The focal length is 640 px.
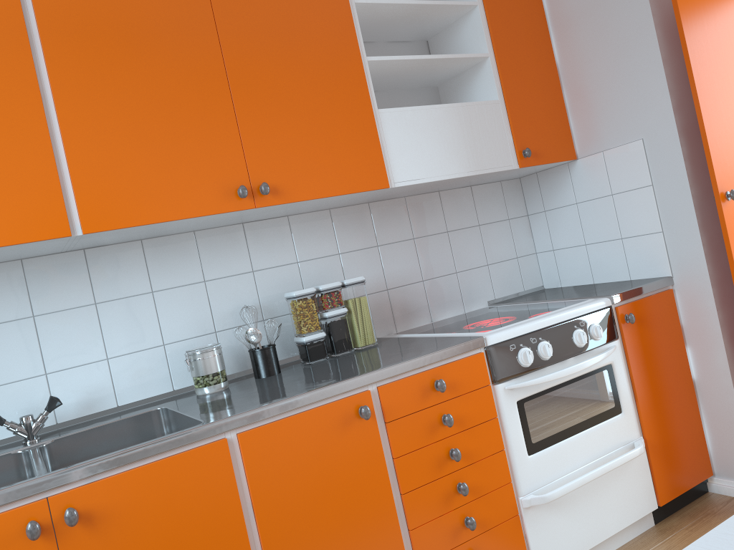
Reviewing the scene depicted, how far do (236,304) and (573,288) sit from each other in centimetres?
149

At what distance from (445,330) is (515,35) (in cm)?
128

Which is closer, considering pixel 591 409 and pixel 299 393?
pixel 299 393

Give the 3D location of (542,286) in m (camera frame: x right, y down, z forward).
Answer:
(0.94, 0.09, 3.06)

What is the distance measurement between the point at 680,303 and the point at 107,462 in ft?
7.00

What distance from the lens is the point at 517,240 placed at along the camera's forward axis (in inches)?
119

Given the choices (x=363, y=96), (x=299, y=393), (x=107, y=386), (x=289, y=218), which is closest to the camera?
(x=299, y=393)

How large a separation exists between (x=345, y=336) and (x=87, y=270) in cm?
90

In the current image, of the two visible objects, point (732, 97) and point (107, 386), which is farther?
point (732, 97)

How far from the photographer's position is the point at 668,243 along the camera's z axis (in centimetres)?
247

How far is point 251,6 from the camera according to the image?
2.08 metres

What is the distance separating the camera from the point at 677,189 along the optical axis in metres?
2.40

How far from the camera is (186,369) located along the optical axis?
221 cm

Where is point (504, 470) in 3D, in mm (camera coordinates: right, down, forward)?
(491, 633, 1986)

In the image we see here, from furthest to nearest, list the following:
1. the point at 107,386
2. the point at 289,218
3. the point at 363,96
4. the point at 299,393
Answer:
the point at 289,218, the point at 363,96, the point at 107,386, the point at 299,393

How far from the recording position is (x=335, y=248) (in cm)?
254

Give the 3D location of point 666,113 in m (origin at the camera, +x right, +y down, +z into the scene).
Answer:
(1.19, -0.58, 2.38)

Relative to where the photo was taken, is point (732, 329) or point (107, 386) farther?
point (732, 329)

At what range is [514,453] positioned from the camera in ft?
6.60

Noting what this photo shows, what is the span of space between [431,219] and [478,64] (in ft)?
2.22

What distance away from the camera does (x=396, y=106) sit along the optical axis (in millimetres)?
2767

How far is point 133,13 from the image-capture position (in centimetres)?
189

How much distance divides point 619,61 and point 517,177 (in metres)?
0.69
